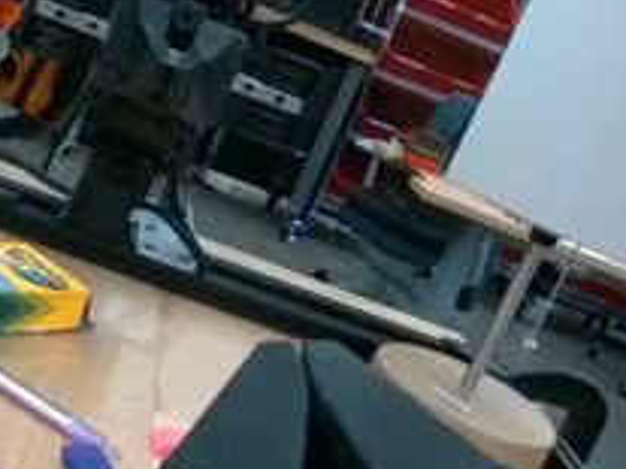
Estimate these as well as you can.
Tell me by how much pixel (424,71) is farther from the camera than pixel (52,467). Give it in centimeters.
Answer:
359
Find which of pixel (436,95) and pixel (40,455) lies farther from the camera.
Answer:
pixel (436,95)
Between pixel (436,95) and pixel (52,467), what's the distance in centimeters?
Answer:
370
